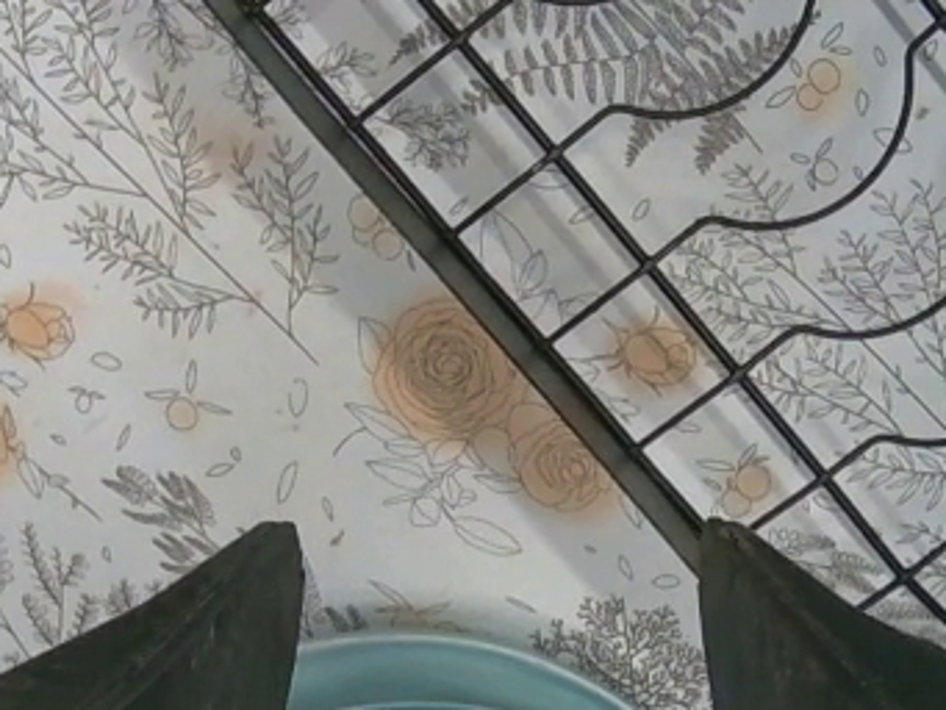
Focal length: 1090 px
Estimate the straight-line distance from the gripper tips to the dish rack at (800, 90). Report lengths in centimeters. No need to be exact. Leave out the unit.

18

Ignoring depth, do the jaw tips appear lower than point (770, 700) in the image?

no

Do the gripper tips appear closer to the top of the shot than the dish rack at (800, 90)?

no

